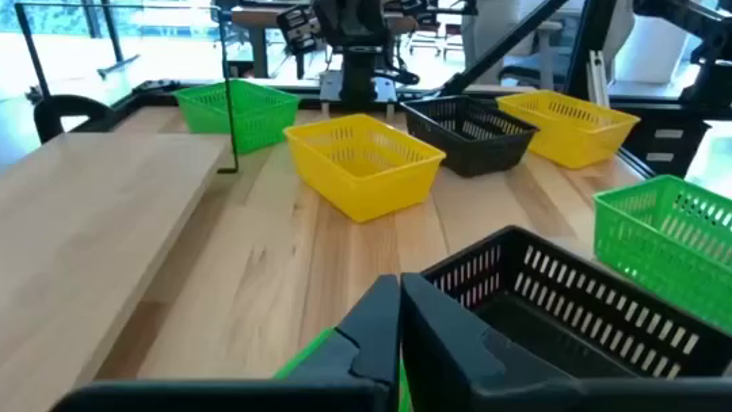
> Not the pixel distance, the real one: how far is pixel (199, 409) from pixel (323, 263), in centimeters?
34.6 centimeters
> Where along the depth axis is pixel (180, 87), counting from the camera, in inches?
30.9 inches
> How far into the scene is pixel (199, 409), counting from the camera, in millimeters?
35 millimeters
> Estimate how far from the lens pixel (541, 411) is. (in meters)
0.039 meters
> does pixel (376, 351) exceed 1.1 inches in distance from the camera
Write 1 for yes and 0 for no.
1
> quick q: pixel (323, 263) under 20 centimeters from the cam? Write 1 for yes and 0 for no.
0
